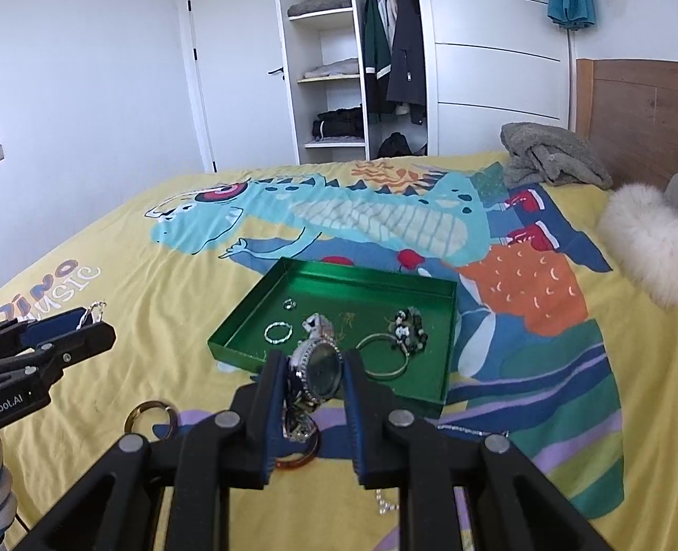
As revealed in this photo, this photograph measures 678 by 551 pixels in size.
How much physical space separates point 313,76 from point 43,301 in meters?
1.599

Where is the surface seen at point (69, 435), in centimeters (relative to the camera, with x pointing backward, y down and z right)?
(-27.4, 22.0, -35.7)

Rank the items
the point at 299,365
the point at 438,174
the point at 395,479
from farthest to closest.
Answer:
1. the point at 438,174
2. the point at 299,365
3. the point at 395,479

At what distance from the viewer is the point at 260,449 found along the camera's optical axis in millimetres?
65

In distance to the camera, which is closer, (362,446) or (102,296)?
(362,446)

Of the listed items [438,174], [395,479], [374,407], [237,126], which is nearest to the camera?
[395,479]

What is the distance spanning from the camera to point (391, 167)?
1101 mm

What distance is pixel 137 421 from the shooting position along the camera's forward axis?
319 mm

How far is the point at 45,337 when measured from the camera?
0.472 ft

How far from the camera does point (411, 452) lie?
62 mm

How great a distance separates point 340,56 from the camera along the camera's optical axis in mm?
1735

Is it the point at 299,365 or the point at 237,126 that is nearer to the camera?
the point at 299,365

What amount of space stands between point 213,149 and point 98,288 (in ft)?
7.267

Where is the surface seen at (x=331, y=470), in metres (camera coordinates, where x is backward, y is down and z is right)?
(-0.277, 0.194, -0.004)

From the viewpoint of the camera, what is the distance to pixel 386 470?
0.062 meters

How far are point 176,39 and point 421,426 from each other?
293.2 centimetres

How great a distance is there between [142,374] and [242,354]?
0.169 metres

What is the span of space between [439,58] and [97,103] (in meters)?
2.011

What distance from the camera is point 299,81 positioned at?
4.868ft

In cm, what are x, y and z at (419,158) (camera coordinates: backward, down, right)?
(-118.1, -45.9, 32.2)

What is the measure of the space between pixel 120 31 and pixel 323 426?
257.1 centimetres

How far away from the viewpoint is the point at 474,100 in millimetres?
1248

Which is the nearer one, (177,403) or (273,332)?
(177,403)
